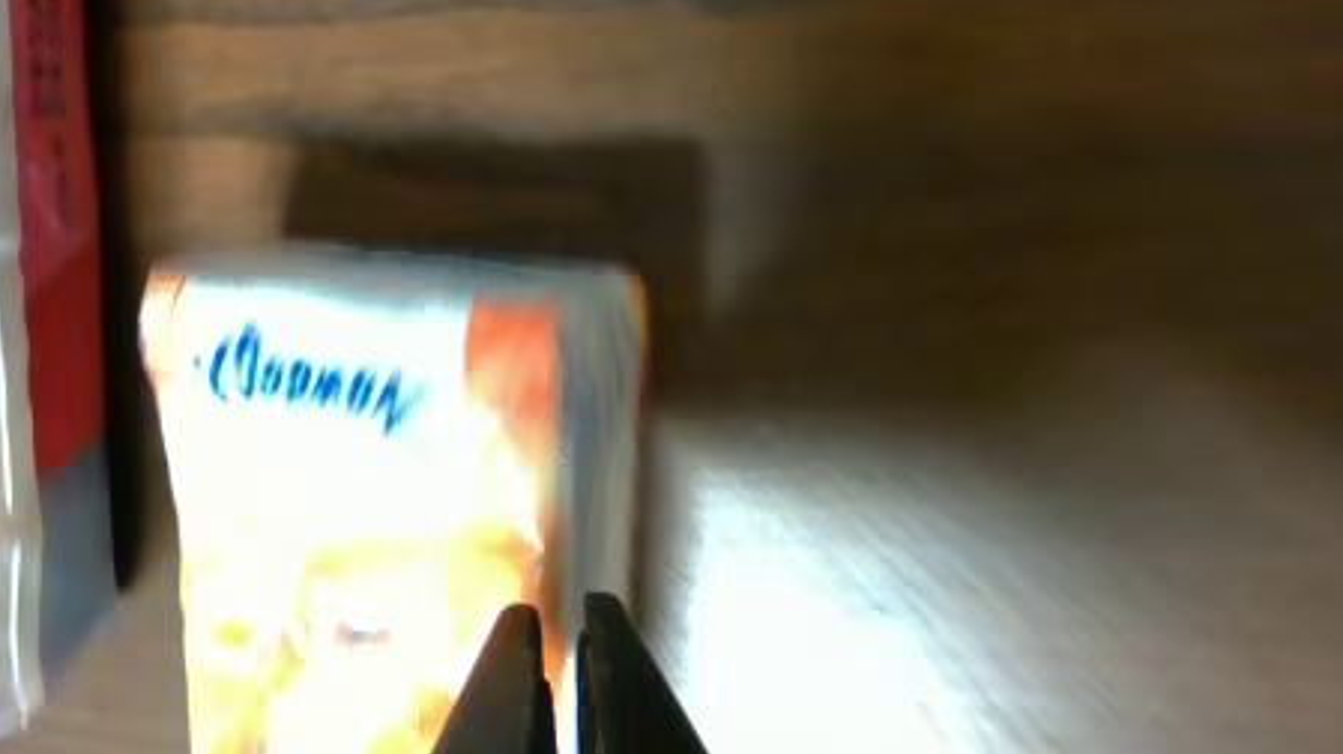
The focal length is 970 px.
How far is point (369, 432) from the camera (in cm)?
10.0
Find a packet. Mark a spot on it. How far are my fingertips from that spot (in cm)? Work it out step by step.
Where the fingertips would meet: pixel (533, 688), depth ≈ 9.5 cm
Packet: pixel (396, 390), depth ≈ 9.8 cm
Ahead = object depth - fingertip depth = 9.8 - 9.5 = 0.3 cm
Right of the fingertips ≈ -1.4 cm
Down from the fingertips ≈ -2.9 cm
Straight-line distance = sqrt(ahead^2 + right^2 + down^2) = sqrt(0.3^2 + (-1.4)^2 + (-2.9)^2) = 3.2 cm
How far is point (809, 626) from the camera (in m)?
0.12
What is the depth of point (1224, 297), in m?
0.10
